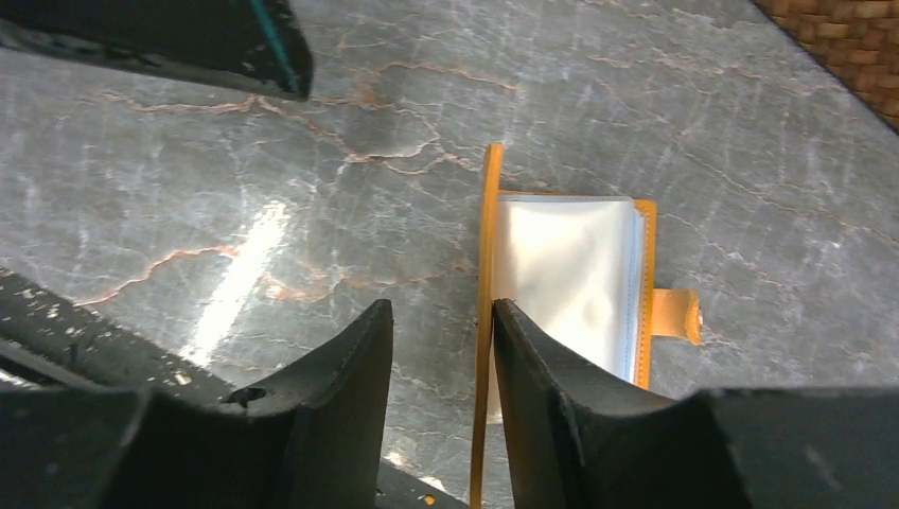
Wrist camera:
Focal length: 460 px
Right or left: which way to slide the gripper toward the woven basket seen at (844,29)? right
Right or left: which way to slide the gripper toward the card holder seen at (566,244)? right
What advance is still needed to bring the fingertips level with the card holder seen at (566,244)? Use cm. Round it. ~3 centimetres
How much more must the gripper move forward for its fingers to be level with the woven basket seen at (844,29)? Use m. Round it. ~0.12 metres
